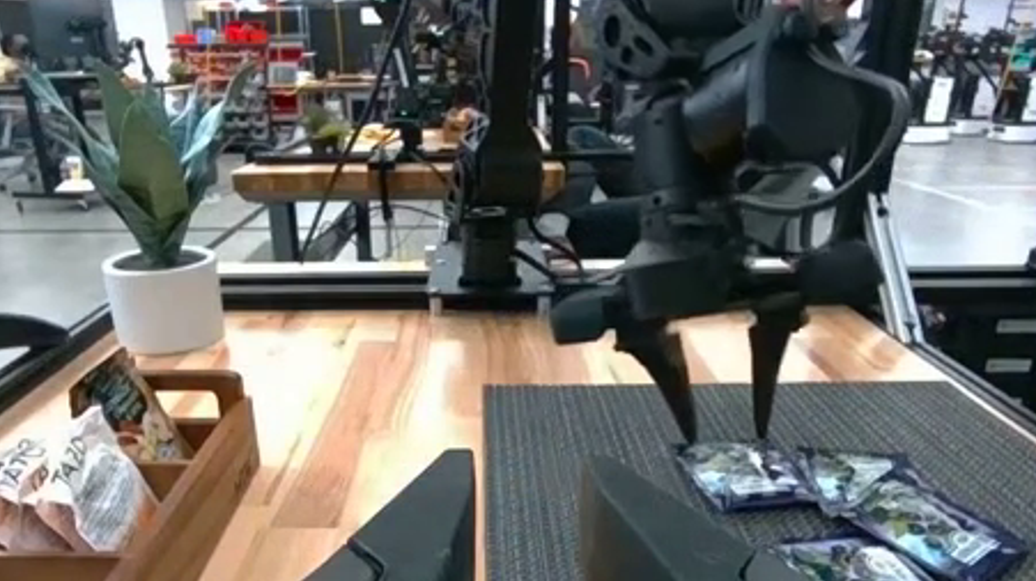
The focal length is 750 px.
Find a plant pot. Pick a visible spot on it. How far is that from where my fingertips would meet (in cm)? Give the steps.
Where the fingertips would meet: at (543, 493), depth ≈ 11.0 cm
Plant pot: at (164, 306), depth ≈ 65.8 cm
Ahead = object depth − fingertip depth = 65.8 − 11.0 = 54.8 cm
Right of the fingertips ≈ -28.5 cm
Down from the fingertips ≈ -6.9 cm
Straight-line distance = √(ahead² + right² + down²) = √(54.8² + (-28.5)² + (-6.9)²) = 62.2 cm
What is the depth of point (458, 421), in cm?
53.1
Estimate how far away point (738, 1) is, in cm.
42.4
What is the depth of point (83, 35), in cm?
415.9
